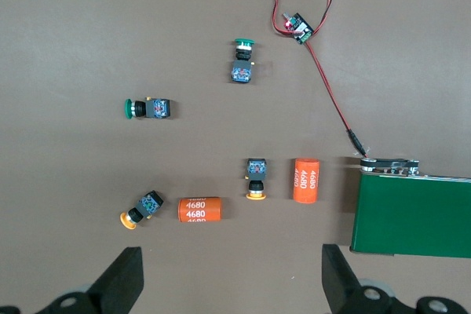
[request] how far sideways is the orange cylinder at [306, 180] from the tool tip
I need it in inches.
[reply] 4.3 in right
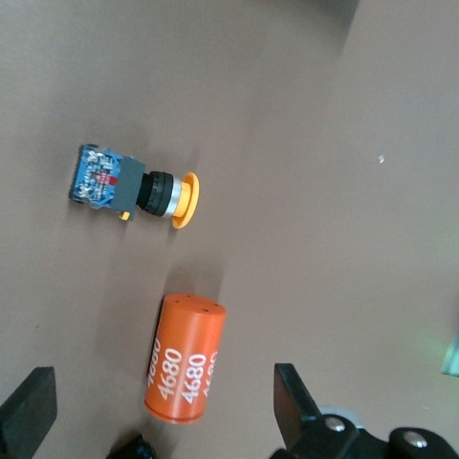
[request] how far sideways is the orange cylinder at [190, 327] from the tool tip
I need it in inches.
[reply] 0.4 in right
